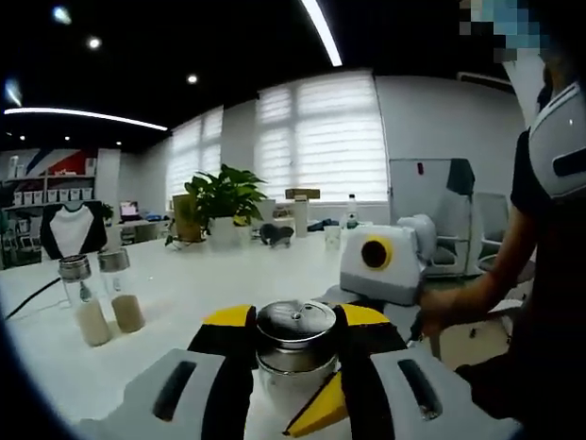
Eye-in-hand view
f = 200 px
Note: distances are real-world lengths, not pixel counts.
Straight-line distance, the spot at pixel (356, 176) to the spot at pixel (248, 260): one hundred eighty-eight centimetres.
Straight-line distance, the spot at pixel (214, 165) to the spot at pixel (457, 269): three hundred fifty-seven centimetres.
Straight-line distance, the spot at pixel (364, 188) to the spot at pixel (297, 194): eighty-seven centimetres.
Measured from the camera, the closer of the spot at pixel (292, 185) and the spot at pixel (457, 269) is the spot at pixel (457, 269).
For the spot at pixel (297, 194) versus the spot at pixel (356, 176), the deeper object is the spot at pixel (356, 176).
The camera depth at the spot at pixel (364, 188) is two hundred fifteen centimetres.
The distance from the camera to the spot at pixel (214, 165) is two hundred ninety-four centimetres.
